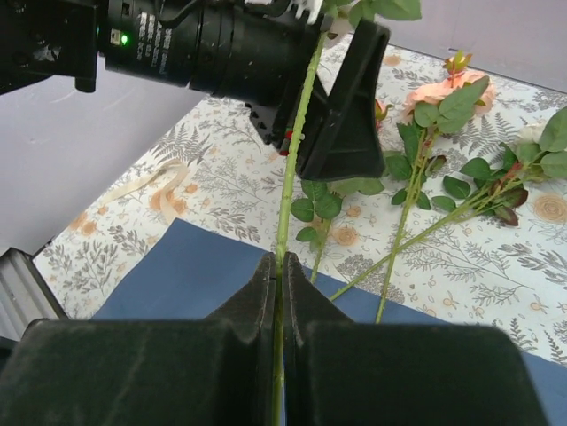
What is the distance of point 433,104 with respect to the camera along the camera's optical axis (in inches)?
18.78

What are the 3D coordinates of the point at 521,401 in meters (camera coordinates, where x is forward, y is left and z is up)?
(0.029, -0.020, -0.016)

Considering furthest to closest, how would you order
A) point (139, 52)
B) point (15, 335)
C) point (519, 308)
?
point (15, 335)
point (519, 308)
point (139, 52)

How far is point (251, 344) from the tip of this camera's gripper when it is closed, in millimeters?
107

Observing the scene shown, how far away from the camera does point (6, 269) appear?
61.0cm

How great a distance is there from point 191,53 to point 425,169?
14.44 inches

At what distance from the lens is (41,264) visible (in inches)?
23.32

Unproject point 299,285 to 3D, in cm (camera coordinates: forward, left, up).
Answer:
(10.5, -0.5, -2.0)

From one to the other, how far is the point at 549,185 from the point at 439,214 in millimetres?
137

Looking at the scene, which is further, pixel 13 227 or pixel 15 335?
pixel 13 227

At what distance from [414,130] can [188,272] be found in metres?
0.368

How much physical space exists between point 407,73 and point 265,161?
0.285 metres

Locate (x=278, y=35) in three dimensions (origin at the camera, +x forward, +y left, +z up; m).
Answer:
(0.220, 0.003, 0.115)

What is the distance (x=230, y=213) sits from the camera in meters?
0.540

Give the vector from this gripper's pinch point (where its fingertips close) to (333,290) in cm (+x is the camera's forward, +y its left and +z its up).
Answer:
(28.9, -6.4, -7.4)

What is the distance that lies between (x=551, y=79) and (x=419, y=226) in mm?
312

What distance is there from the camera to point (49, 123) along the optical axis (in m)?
0.565

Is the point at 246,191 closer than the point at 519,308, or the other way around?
the point at 519,308

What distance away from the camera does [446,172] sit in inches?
18.86

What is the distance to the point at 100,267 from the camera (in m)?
0.555

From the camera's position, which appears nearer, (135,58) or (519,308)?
(135,58)

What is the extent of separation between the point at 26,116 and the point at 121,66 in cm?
46.5

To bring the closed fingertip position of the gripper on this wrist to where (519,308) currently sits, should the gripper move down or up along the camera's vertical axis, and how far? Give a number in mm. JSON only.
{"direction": "down", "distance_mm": 81}

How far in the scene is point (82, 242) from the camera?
59.1 cm

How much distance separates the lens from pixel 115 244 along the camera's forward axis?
569mm

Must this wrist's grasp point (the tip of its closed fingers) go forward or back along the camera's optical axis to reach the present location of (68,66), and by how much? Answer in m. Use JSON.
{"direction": "forward", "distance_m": 0.020}

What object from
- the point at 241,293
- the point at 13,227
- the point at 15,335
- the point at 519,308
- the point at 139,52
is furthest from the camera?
the point at 13,227
